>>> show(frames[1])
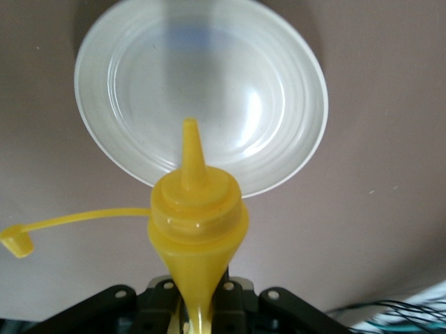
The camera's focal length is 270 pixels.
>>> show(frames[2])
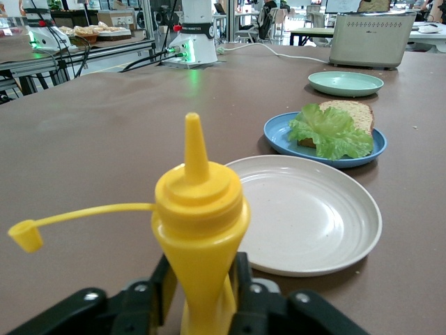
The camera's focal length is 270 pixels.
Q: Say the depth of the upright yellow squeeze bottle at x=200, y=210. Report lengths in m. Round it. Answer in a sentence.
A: In camera coordinates, the upright yellow squeeze bottle at x=200, y=210 has a depth of 0.10 m.
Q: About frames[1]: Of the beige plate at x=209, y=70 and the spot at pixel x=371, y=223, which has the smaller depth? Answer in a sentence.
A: Between the spot at pixel x=371, y=223 and the beige plate at x=209, y=70, the nearer to the camera turns out to be the beige plate at x=209, y=70.
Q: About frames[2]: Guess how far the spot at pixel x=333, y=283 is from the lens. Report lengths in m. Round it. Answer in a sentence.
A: The range from the camera to the spot at pixel x=333, y=283 is 0.24 m.
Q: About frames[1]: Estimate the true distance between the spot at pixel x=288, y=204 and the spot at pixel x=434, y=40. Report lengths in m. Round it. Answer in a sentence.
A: Going straight from the spot at pixel x=288, y=204 to the spot at pixel x=434, y=40 covers 0.22 m.
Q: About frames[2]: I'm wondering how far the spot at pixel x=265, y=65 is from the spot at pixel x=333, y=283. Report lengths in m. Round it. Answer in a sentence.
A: Measured in 3D, the distance from the spot at pixel x=333, y=283 to the spot at pixel x=265, y=65 is 0.96 m.
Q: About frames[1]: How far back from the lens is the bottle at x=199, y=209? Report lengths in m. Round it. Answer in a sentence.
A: The bottle at x=199, y=209 has a depth from the camera of 0.11 m.
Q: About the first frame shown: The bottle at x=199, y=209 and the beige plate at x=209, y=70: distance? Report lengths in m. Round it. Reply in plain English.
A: Straight-line distance, the bottle at x=199, y=209 to the beige plate at x=209, y=70: 0.14 m.
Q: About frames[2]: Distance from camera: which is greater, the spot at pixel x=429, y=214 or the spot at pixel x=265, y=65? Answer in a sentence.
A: Ranking the spot at pixel x=429, y=214 and the spot at pixel x=265, y=65 by depth, the farther comes out as the spot at pixel x=265, y=65.
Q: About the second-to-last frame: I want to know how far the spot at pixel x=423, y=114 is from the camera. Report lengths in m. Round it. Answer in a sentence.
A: The range from the camera to the spot at pixel x=423, y=114 is 0.23 m.
